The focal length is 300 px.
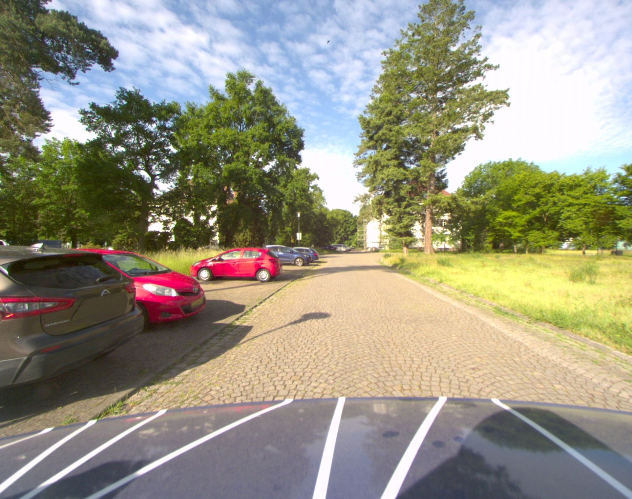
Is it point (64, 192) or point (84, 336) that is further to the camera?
point (64, 192)

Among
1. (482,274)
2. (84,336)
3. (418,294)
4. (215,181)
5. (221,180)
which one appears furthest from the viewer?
(215,181)

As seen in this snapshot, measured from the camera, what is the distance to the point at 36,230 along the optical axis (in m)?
44.6

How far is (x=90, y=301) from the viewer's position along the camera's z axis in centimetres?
360

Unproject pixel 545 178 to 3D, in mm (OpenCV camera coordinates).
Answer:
(27932, -8553, 33579)

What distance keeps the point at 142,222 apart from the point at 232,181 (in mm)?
11603

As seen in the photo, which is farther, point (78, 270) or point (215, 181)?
point (215, 181)

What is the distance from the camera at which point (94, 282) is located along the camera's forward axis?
155 inches

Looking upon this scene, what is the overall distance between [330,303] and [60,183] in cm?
5350

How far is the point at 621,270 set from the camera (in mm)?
14963

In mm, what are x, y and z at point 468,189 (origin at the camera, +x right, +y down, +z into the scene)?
(29933, -11512, 55171)

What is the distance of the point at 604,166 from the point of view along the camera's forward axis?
30.0 metres

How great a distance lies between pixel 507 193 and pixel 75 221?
5980 cm

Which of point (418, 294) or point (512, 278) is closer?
point (418, 294)

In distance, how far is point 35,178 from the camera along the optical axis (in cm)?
4617

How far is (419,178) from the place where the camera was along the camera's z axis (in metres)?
35.5

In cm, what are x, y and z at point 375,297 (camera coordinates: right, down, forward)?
(193, 151, 920)

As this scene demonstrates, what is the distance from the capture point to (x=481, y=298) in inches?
327

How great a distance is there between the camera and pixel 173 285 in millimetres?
6384

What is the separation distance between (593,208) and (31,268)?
40.7m

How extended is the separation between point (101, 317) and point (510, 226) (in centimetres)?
4414

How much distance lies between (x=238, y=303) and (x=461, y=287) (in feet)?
24.8

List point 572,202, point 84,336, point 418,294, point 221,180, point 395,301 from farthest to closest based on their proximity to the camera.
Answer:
point 221,180 → point 572,202 → point 418,294 → point 395,301 → point 84,336
